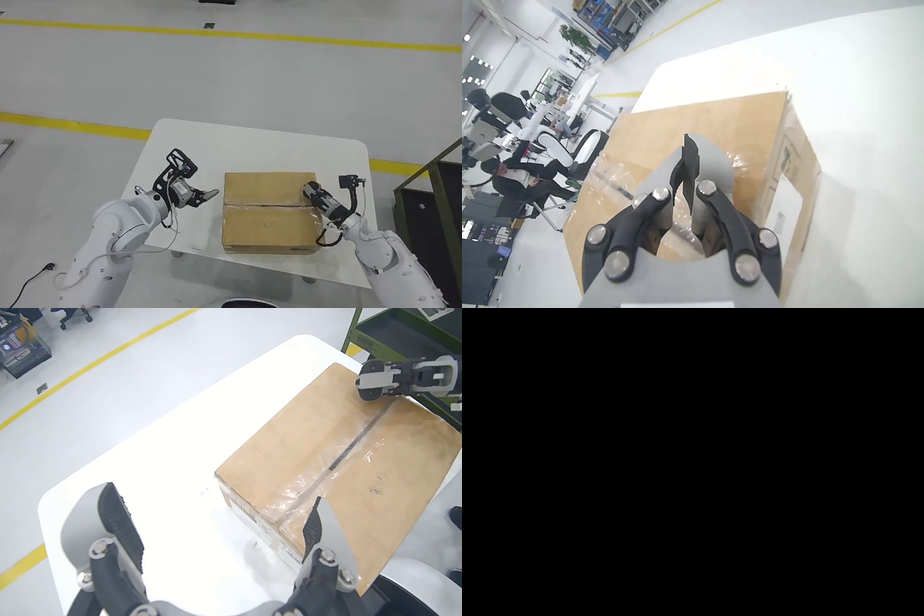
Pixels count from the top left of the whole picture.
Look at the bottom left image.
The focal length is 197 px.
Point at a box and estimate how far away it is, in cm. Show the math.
Position in the image: (345, 463)
Edge pixels: (268, 422), (413, 524)
Span in pixels = √((413 − 268)² + (524 − 422)²) = 177 px
Physical span ≈ 24.1 cm
Depth = focal length × physical span / span in pixels = 197 × 24.1 / 177 = 26.8 cm
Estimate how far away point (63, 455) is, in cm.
142.6
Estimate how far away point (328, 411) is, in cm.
31.1
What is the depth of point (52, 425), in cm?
157.0
